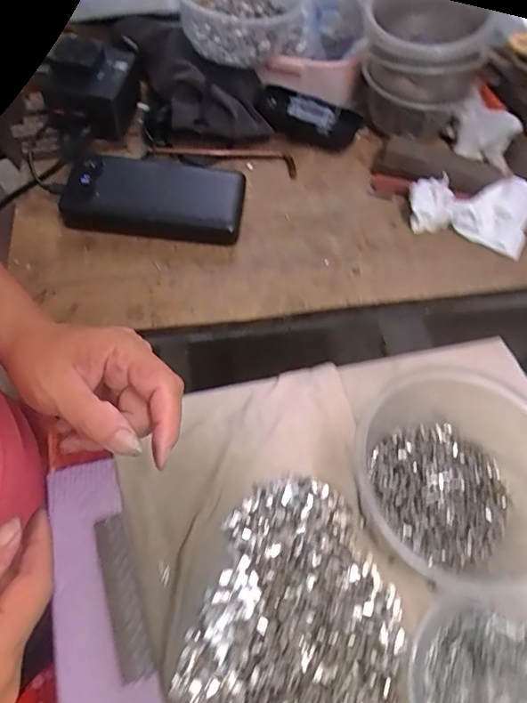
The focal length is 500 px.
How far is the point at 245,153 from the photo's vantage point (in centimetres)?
49.3

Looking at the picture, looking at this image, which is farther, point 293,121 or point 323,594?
point 293,121

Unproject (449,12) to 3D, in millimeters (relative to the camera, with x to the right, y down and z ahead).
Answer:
(166, -304, 450)

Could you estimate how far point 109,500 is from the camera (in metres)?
0.354

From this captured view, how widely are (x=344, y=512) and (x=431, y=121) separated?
0.383 metres

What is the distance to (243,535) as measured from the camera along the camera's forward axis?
346 mm

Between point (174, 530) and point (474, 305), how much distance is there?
338 millimetres

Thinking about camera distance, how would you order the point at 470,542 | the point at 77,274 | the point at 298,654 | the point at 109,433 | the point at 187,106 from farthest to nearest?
the point at 187,106, the point at 77,274, the point at 470,542, the point at 298,654, the point at 109,433

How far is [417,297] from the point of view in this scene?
1.429 ft

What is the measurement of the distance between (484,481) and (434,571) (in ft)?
0.238

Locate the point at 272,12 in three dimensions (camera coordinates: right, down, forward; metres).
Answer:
(0.009, -0.333, 0.492)

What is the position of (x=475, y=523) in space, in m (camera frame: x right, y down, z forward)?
(0.150, 0.121, 0.353)

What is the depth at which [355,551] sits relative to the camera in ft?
1.136

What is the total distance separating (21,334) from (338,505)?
0.783 feet

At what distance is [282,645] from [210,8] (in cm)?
55.6

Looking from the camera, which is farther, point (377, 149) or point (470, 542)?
point (377, 149)

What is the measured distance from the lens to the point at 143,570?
332 mm

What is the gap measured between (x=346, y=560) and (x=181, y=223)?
30.7 cm

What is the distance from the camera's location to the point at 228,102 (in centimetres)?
48.5

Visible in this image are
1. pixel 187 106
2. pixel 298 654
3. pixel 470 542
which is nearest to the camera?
pixel 298 654

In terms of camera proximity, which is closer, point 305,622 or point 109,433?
point 109,433

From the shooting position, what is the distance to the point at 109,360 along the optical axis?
267 millimetres

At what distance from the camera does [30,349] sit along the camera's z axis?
0.903 feet
